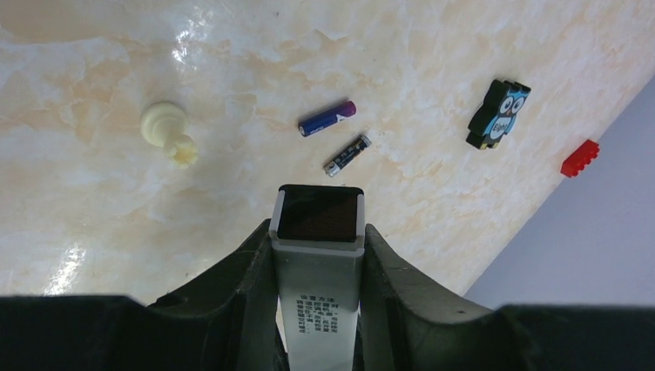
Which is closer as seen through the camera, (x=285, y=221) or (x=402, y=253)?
(x=285, y=221)

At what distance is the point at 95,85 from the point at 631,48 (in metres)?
0.653

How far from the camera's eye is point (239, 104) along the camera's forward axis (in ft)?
0.726

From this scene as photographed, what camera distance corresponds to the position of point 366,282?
0.116 meters

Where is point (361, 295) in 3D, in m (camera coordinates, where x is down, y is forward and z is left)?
(0.038, 0.130, -0.011)

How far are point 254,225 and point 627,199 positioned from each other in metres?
0.719

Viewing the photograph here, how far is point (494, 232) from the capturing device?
0.650 m

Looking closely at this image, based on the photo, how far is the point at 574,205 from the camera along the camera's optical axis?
2.414 ft

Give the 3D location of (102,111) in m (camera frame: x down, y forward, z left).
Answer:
(-0.036, 0.179, 0.110)

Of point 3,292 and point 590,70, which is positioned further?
point 590,70

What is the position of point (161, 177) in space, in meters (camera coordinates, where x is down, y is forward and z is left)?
(-0.005, 0.219, 0.098)

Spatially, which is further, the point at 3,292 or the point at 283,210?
the point at 3,292

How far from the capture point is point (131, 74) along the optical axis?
17.8 centimetres

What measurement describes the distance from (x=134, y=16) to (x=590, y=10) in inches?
17.57

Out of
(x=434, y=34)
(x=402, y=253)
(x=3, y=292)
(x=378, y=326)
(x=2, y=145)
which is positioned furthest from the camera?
(x=402, y=253)

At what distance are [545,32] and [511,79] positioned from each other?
52 mm

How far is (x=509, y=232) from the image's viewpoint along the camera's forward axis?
0.701 metres

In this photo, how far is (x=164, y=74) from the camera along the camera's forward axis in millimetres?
187

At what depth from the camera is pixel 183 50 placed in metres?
0.186

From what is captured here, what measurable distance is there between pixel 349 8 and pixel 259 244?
17.3cm

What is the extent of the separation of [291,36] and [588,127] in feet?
1.963

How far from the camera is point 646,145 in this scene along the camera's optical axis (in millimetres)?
690

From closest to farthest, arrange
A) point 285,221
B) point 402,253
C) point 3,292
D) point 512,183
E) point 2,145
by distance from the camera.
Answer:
point 285,221 → point 2,145 → point 3,292 → point 402,253 → point 512,183
